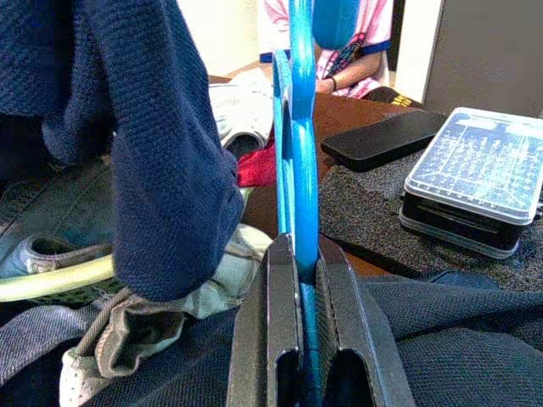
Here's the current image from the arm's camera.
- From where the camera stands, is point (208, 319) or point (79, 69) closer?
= point (79, 69)
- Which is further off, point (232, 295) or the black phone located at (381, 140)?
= black phone located at (381, 140)
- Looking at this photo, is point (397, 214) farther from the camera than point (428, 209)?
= yep
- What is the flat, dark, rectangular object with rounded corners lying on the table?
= It appears to be a black phone.
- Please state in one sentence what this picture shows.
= The picture shows a gripper around a bright blue object, with piled clothing on the left and several items on a table on the right.
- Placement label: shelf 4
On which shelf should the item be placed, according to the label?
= Shelf 4.
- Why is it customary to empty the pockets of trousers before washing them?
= Items left in the pockets may be damaged or may harm the laundry and the washing machine.
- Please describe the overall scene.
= A dark gripper extends into a cluttered indoor scene and surrounds a glossy blue object. Garments and fabrics are heaped on the left, while a box with a translucent lid rests on a dark speckled surface on the right. A person in a pink and white top is partly visible in the background.
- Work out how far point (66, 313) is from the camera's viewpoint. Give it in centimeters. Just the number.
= 15.0
